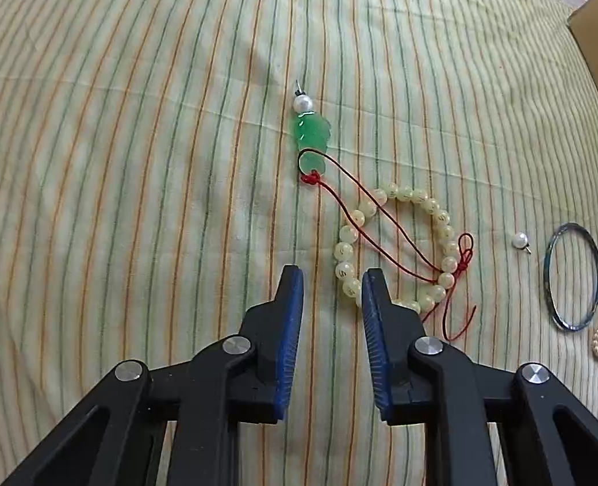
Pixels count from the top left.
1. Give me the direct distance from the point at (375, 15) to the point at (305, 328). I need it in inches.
About 7 inches, straight-line.
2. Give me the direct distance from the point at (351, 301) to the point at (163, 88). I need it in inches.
About 5 inches, straight-line.
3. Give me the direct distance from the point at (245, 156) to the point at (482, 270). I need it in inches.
About 5 inches, straight-line.
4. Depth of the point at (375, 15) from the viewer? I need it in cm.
Depth: 17 centimeters.
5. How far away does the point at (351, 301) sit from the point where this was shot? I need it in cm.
It's roughly 14 centimeters from the lens.
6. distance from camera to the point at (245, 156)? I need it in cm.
It's about 14 centimeters away.
